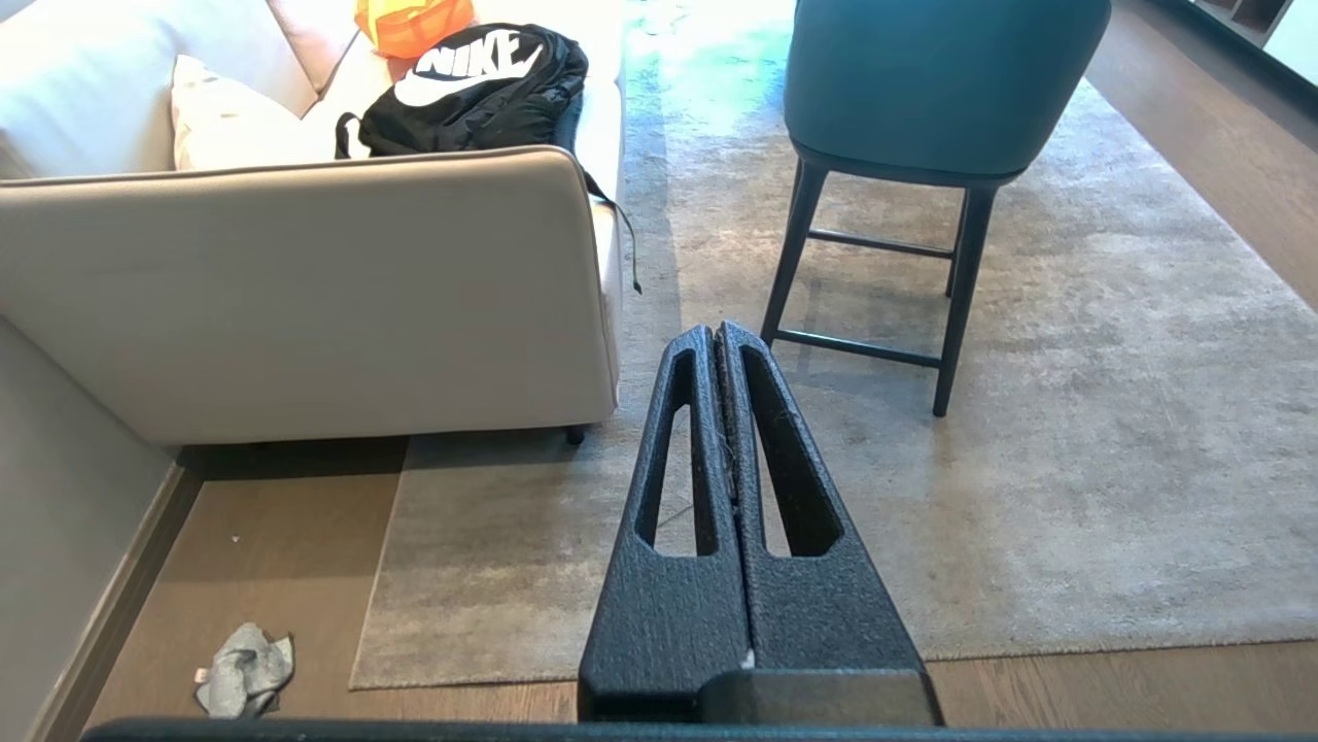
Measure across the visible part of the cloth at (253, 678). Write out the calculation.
Real size ≈ 11.1 cm
Endpoints: (217, 651), (275, 695)
Size in pixels = sqrt((275 - 217)^2 + (695 - 651)^2) = 73 px
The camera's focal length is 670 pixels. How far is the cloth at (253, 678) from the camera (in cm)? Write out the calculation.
Distance from the camera = focal length * real size / size in pixels = 670 * 11.1 / 73 = 101.9 cm
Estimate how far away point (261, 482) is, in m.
1.30
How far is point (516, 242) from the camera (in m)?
0.86
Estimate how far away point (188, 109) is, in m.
1.01
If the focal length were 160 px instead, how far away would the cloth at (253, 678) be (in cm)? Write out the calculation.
Distance from the camera = focal length * real size / size in pixels = 160 * 11.1 / 73 = 24.3 cm
